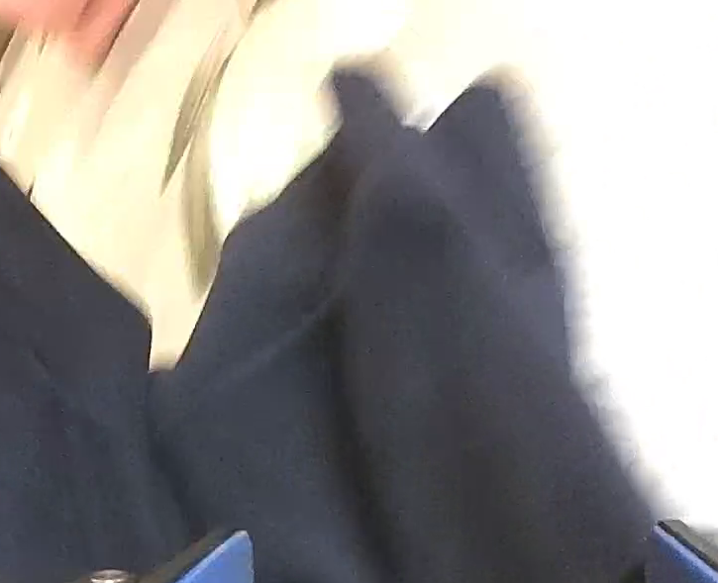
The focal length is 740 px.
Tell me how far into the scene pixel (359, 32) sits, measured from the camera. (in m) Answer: About 0.38 m
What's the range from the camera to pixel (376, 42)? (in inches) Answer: About 14 in
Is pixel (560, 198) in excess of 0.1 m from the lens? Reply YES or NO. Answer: YES
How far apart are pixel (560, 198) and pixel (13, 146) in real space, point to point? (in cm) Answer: About 94 cm
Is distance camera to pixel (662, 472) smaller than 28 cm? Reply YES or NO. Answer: YES
